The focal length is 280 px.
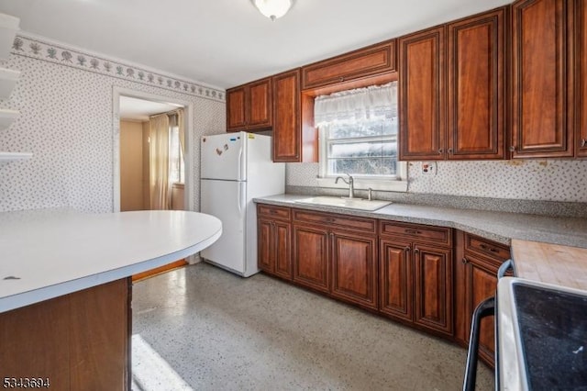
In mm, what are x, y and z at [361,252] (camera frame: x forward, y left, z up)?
(2357, -585, -490)

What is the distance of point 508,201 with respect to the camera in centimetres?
213

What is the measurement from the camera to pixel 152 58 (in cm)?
279

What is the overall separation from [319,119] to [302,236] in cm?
130

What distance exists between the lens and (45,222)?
1598 mm

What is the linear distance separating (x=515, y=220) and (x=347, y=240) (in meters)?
1.20

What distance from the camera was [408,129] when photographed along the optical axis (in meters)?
2.31

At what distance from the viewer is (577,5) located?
1.49 m

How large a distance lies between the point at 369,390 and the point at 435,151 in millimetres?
1719

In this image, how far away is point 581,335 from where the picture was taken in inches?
21.6

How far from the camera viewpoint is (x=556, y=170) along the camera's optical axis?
1.95m

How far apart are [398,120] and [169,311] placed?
2577mm

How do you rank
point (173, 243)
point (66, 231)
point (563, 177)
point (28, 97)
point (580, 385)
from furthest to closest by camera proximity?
point (28, 97) → point (563, 177) → point (66, 231) → point (173, 243) → point (580, 385)

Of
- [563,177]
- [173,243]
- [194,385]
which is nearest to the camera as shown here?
[173,243]

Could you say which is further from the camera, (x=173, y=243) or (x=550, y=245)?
(x=550, y=245)

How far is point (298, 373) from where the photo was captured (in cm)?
169

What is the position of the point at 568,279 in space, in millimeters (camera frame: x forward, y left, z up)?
(971, -968, -296)

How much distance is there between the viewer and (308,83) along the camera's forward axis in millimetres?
2902

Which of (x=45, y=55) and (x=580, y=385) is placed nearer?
(x=580, y=385)

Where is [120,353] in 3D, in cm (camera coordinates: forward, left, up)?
(109, 68, -63)

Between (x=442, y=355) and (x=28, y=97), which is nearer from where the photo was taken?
(x=442, y=355)

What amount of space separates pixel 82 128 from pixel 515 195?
3805mm

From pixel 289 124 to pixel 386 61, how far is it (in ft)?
3.85
